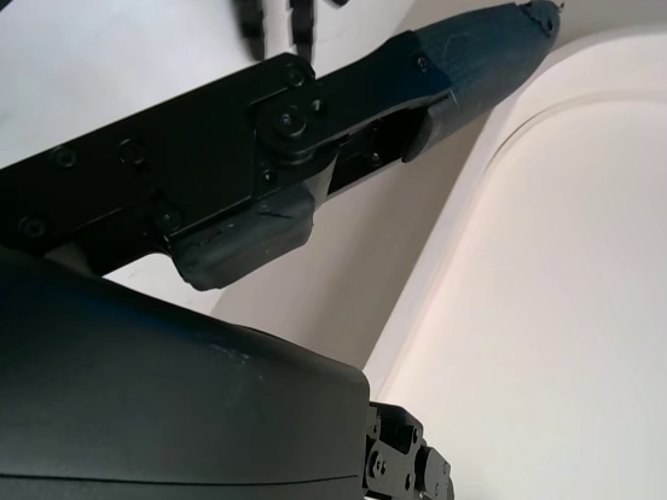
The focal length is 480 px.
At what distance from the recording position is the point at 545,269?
90.3 cm

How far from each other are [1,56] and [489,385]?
2.790 ft

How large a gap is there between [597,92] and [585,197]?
22.5cm

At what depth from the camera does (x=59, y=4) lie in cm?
32.3

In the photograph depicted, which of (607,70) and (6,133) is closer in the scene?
(6,133)

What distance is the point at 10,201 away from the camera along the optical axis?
0.069m

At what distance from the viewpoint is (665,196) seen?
0.898 meters

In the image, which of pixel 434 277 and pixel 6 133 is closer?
pixel 6 133

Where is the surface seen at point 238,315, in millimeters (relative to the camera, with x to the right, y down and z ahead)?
(-170, 118, 855)

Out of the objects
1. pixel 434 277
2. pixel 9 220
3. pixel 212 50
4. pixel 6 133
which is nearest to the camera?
pixel 9 220

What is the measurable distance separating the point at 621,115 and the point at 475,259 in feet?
1.403

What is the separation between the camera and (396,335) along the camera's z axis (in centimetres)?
79.5

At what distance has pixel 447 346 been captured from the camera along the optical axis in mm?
897

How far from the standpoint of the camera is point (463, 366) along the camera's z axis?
0.888 m

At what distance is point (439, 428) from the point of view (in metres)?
0.873

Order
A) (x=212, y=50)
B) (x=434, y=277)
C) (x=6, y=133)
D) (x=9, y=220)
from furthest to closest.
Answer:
(x=434, y=277) > (x=212, y=50) > (x=6, y=133) > (x=9, y=220)

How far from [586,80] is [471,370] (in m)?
0.616

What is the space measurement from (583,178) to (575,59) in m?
0.225

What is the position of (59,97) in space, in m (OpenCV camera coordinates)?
(-0.203, -0.113, 0.351)

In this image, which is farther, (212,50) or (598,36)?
(598,36)

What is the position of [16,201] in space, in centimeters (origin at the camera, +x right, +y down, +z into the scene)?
(-4.6, -0.7, 6.9)

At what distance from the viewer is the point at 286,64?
0.087 m
